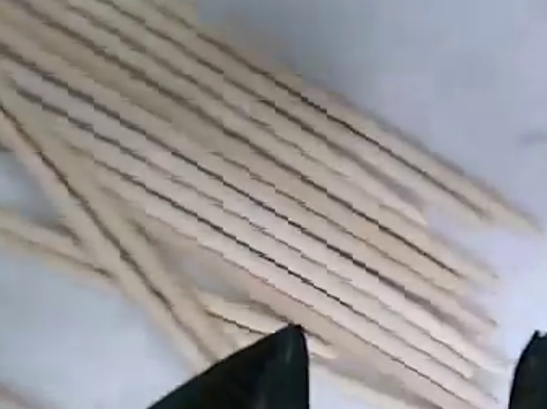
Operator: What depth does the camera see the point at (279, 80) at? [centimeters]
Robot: approximately 20.9 centimeters
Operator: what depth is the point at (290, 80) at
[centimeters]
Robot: approximately 20.9 centimeters
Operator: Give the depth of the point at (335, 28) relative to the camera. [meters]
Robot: approximately 0.211 meters
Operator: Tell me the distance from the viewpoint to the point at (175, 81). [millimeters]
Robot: approximately 204 millimeters
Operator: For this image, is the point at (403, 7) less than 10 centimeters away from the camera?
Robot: no
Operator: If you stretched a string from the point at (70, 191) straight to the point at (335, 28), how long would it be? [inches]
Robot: approximately 3.4 inches
